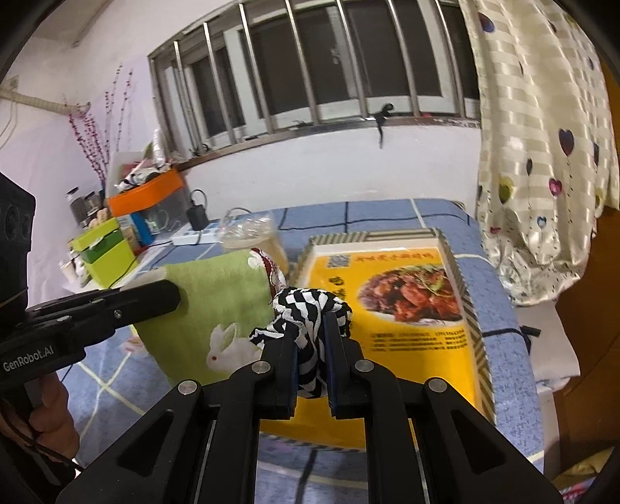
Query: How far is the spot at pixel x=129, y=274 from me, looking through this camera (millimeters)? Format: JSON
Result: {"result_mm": 566}
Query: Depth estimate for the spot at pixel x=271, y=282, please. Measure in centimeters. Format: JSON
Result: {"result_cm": 16.4}
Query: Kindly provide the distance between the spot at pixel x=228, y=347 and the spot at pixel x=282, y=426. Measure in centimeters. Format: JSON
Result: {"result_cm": 11.4}
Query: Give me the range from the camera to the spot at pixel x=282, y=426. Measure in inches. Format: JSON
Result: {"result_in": 7.4}
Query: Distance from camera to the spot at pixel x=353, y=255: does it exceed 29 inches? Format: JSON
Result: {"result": false}
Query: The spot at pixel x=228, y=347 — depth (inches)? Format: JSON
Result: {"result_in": 5.7}
